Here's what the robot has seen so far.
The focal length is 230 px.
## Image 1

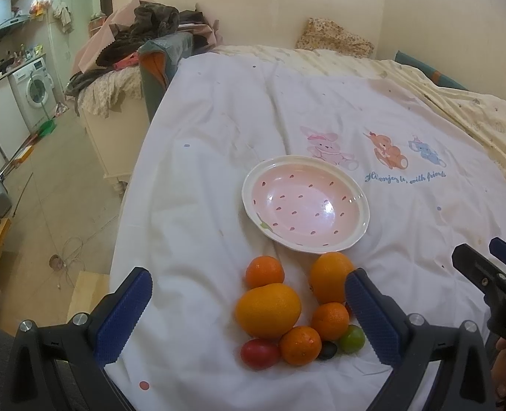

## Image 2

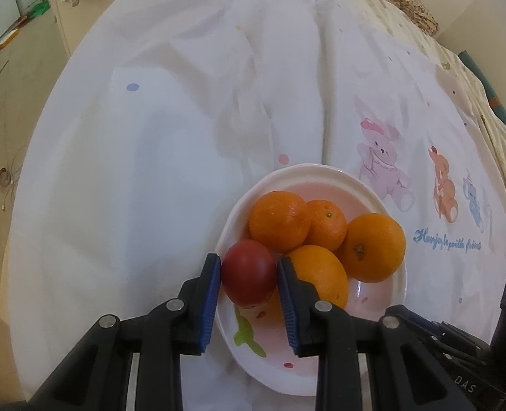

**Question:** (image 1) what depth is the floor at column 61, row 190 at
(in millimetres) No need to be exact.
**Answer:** Around 1016 millimetres.

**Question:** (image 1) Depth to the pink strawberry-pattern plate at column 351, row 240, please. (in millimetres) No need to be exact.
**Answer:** Around 291 millimetres.

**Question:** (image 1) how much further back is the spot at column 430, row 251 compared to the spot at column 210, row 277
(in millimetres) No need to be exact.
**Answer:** Around 47 millimetres.

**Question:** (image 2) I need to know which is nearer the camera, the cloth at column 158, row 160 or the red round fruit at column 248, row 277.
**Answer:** The red round fruit.

